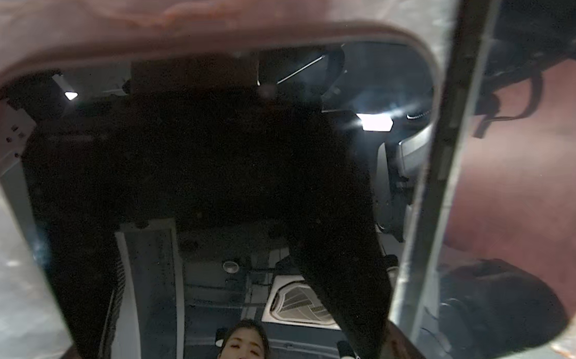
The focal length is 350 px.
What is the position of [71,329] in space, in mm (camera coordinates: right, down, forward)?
(-54, 35, 84)

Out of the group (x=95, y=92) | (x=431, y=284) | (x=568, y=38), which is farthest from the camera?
(x=431, y=284)

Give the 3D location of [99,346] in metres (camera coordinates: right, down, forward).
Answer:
(-0.048, 0.040, 0.087)

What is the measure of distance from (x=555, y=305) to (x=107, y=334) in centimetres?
15.3

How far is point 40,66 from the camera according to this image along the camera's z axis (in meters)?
0.06

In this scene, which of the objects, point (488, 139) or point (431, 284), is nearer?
point (488, 139)

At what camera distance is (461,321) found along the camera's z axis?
13.2cm

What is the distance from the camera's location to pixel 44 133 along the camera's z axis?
0.210 ft

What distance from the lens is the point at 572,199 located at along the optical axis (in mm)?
118

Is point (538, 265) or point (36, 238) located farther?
point (538, 265)

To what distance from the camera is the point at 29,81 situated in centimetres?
5.9

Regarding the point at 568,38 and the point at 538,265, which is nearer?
the point at 568,38

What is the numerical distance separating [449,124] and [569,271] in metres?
0.08

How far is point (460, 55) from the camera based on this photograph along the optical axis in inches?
3.38

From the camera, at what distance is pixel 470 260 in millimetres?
118

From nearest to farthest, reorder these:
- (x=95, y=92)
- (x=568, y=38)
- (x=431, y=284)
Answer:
(x=95, y=92)
(x=568, y=38)
(x=431, y=284)

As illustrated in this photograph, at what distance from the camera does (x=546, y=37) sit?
0.279 ft

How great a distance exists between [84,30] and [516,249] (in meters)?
0.13

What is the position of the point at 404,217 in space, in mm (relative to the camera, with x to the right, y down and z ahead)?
(31, 9, 103)

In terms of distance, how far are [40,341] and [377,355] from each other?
0.282ft

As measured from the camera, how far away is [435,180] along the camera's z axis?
0.10 metres

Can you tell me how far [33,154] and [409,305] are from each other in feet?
0.37
